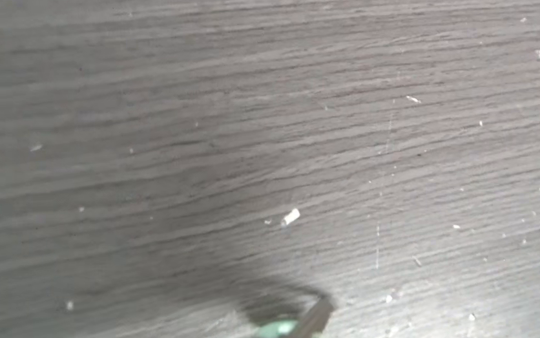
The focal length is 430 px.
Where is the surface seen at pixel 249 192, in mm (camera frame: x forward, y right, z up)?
(153, -6, -7)

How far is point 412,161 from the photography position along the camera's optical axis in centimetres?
15.9

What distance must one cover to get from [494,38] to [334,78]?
2.73 inches

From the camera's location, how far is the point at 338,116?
0.155 metres

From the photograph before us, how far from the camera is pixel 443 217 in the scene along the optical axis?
162 mm

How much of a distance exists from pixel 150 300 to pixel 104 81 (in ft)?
0.222

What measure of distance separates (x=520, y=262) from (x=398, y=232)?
55 mm

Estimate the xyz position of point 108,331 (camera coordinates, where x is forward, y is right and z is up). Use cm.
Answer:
(15.1, -4.9, -4.7)

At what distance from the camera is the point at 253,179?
0.153 m

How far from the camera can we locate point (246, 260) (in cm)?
15.5

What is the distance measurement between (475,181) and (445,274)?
0.036m

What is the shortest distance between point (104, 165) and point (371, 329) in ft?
0.350

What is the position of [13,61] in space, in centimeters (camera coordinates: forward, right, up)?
(14.4, -7.6, 3.2)

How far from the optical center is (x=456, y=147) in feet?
0.527

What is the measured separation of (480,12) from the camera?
0.522 feet

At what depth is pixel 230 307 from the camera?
155 mm

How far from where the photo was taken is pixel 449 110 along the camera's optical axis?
16.0 cm

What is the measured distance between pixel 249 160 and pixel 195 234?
0.029 metres
